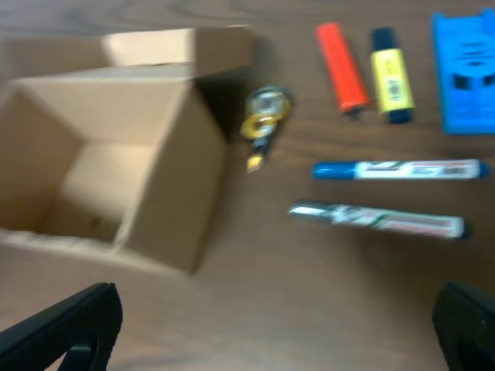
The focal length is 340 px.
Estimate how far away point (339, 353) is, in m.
0.241
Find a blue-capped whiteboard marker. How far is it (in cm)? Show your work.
Position in the image: (447, 169)
Edge pixels: (312, 172), (488, 169)
Size in pixels = sqrt((488 - 312)^2 + (172 - 169)^2) = 176 px
Real size ≈ 14.1 cm
Depth = focal length * real size / size in pixels = 340 * 14.1 / 176 = 27.2 cm
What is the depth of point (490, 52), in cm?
29.3
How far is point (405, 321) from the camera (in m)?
0.241
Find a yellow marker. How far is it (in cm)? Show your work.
Position in the image: (392, 82)
Edge pixels: (374, 78), (406, 73)
Size in pixels = sqrt((406 - 374)^2 + (78 - 73)^2) = 32 px
Real size ≈ 2.9 cm
Depth = focal length * real size / size in pixels = 340 * 2.9 / 32 = 30.8 cm
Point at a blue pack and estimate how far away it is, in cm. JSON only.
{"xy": [474, 70], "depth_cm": 28.9}
